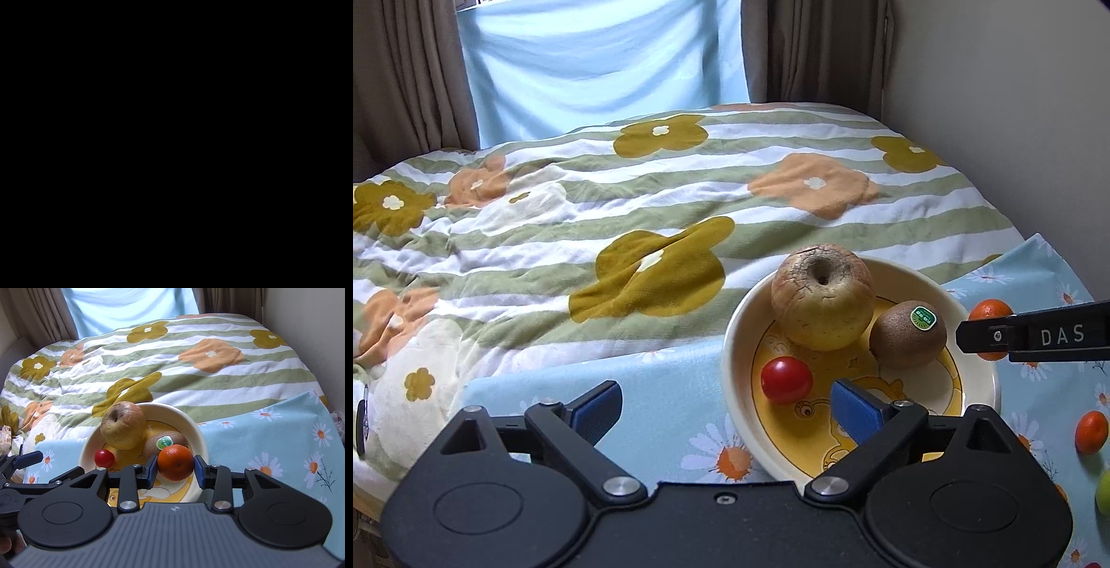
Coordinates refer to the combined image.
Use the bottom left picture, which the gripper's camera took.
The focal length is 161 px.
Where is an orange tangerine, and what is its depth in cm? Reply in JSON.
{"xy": [175, 465], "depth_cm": 12.5}
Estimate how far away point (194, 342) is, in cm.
73.8
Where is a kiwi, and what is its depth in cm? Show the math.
Position in the image: (166, 441)
Edge pixels: (143, 449), (184, 436)
Apparent size = √((184 − 143)² + (449 − 436)²) = 43 px
Actual size ≈ 5.9 cm
Distance = focal length × actual size ÷ apparent size = 161 × 5.9 ÷ 43 = 22.1 cm
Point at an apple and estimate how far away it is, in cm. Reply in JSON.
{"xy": [122, 428], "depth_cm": 20.7}
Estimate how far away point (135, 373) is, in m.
0.676
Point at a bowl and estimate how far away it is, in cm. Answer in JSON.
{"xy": [194, 428], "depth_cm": 22.3}
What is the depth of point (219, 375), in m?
0.577
